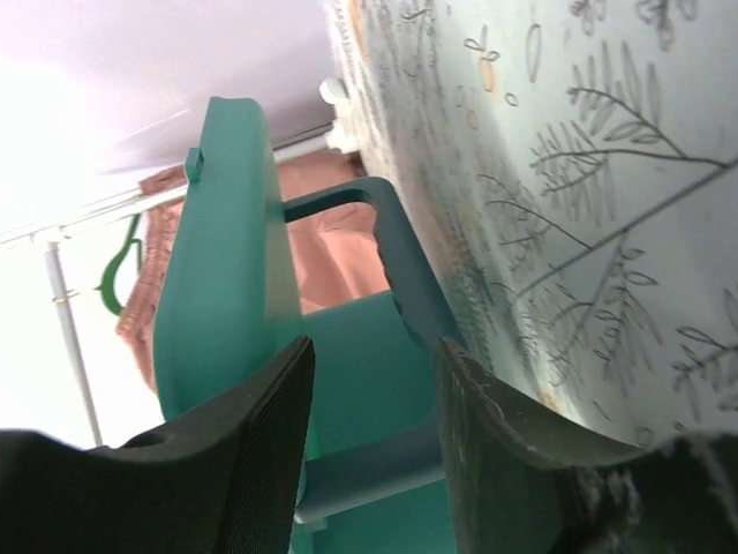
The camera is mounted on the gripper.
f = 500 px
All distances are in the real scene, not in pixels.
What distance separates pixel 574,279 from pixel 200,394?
10.0cm
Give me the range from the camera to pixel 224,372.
13.9cm
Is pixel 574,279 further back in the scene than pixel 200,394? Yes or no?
no
